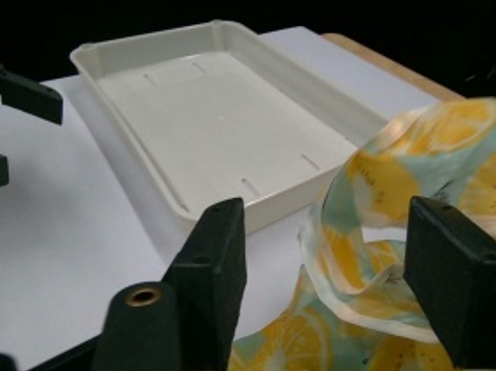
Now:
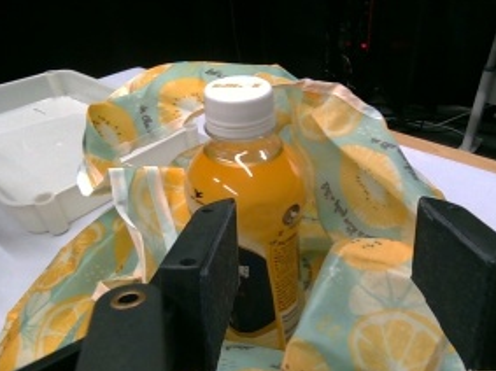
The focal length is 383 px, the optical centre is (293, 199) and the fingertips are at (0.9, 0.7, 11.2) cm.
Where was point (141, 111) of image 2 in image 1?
[442, 187]
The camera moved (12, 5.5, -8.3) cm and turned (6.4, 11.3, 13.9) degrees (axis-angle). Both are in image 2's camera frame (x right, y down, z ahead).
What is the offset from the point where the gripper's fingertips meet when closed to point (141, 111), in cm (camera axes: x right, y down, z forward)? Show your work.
In image 1: (442, 187)
Lens distortion: small
Corrected for the turn = (442, 187) rotated by (-6.4, -11.3, -13.9) degrees = (359, 204)
Disparity in x = 359 - 141 = 218 px
Pixels from centre = 359 - 293 = 66 px
Depth = (focal length * move right - pixels from centre * move ahead) / disparity = (383 * 12 - 66 * (-8.3)) / 218 = (4596 - (-547.8)) / 218 = 5143.8 / 218 = 23.6 cm
Right of the camera ~ -9.5 cm
Down from the camera ~ -5.5 cm
Offset = (right, down, depth) - fingertips = (-9.5, -5.5, 23.6) - (0.9, 0.7, 11.2) = (-10.4, -6.2, 12.4) cm
Would closing now pinch that exact spot? no
